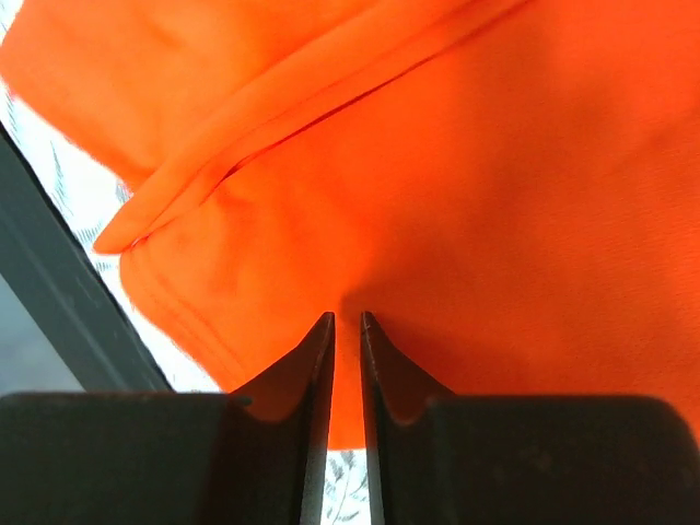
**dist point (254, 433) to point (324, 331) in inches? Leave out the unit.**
3.2

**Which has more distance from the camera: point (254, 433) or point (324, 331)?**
point (324, 331)

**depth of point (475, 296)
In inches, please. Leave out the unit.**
5.2

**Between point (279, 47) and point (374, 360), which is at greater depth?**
point (279, 47)

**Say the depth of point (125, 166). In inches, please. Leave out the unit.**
6.7

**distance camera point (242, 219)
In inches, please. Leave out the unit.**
6.2

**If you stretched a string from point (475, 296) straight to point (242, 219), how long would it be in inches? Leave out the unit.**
3.4

